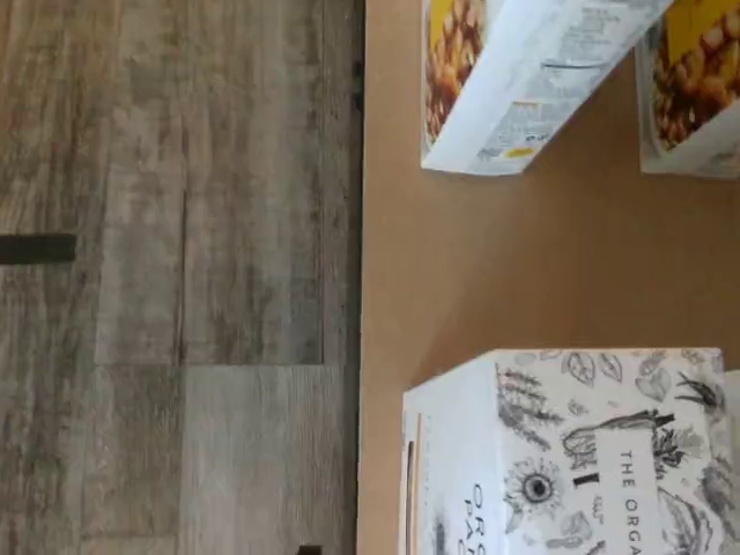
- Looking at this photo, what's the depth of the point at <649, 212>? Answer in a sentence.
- The point at <649, 212> lies at roughly 39.8 cm from the camera.
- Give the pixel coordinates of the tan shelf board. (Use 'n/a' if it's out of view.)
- <510, 266>
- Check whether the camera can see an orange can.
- No
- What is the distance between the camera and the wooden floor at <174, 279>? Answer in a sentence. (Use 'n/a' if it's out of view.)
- Relative to the camera, the wooden floor at <174, 279> sits at a depth of 43.1 cm.
